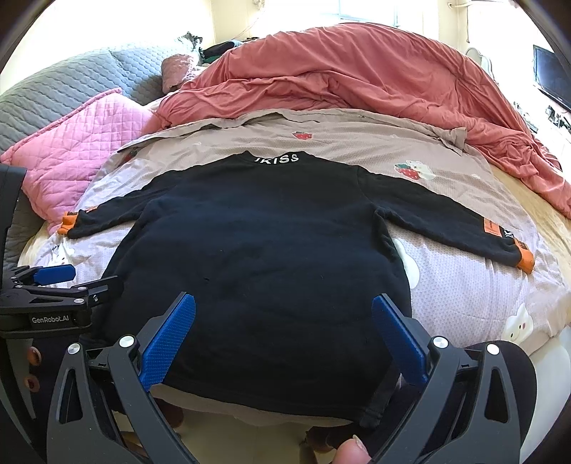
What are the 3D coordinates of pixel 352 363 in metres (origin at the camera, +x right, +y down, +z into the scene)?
(0.066, 0.124, 0.176)

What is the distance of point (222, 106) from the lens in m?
0.63

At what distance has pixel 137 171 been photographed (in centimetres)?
50.2

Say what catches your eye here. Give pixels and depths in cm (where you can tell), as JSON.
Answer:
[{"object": "taupe strawberry-print sheet", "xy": [357, 149], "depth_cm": 47.4}, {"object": "pink quilted pillow", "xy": [82, 143]}, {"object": "rumpled salmon duvet", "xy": [357, 78], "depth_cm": 59.2}, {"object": "dark screen", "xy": [551, 76]}]

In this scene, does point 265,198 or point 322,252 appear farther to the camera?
point 265,198

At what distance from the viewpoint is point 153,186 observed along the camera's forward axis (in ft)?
1.37

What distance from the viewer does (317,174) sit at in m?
0.40

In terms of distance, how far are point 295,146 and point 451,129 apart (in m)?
0.55

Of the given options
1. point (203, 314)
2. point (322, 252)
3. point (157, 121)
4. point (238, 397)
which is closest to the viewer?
point (238, 397)

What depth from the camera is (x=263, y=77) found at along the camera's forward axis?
624mm

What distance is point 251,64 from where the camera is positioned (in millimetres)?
608

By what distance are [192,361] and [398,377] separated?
0.686ft

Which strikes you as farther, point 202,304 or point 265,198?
point 265,198

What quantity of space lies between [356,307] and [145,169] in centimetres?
60.0

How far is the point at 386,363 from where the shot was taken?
0.17 m

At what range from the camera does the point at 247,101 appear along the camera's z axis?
24.89 inches

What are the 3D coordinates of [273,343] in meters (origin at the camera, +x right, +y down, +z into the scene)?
(-0.010, 0.106, 0.195)

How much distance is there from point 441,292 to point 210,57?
221.2cm
